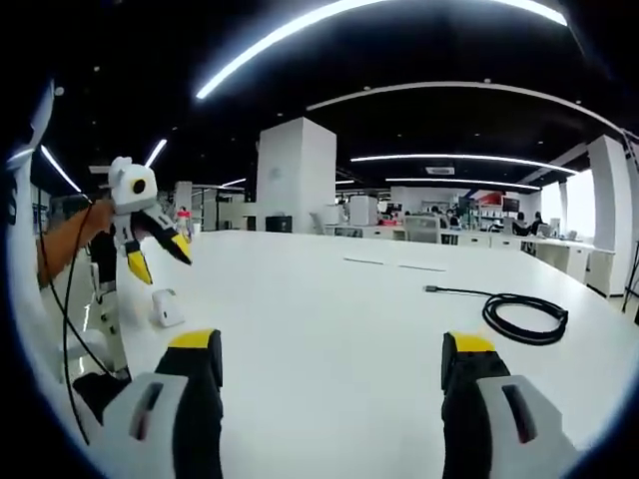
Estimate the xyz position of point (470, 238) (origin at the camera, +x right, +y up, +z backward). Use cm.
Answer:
(161.3, 6.2, -206.4)

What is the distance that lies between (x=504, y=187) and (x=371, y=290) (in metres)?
6.43

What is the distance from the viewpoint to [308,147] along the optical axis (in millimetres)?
3237

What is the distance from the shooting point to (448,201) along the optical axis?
4952mm

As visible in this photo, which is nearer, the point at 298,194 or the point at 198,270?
the point at 198,270

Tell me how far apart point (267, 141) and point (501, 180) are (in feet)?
19.54

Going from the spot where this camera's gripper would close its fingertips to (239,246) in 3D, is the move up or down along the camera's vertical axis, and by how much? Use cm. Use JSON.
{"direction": "up", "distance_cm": 4.0}

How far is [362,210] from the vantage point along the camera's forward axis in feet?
8.88

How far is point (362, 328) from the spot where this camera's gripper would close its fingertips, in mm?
114

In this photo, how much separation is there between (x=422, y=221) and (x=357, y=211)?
3.066 feet

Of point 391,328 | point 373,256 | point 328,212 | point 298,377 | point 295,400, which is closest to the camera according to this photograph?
point 295,400

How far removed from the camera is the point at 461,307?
0.26m

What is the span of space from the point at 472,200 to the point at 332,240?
538.0 cm

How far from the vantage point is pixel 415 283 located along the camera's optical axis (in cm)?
39.0

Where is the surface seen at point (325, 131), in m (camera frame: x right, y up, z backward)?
(-0.109, 2.121, -3.581)

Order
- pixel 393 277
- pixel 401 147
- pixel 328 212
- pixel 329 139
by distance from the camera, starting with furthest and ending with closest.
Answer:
pixel 401 147, pixel 329 139, pixel 328 212, pixel 393 277

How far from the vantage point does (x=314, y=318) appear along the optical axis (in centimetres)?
25.4

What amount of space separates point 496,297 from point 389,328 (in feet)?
0.72

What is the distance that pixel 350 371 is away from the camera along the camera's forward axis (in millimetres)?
154

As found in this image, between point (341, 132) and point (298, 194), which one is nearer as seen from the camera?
point (298, 194)

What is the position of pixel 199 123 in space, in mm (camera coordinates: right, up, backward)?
(-2472, 2243, -2870)

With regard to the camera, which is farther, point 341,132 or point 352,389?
point 341,132

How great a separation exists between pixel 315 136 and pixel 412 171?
2983 millimetres

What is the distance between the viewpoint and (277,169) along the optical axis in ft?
11.07

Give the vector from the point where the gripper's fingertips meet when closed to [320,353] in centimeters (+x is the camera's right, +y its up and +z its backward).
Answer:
(-2.1, -5.0, -5.3)

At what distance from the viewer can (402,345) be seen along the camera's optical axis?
0.618 feet

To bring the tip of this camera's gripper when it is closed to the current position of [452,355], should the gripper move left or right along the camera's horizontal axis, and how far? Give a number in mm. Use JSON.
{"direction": "right", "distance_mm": 47}
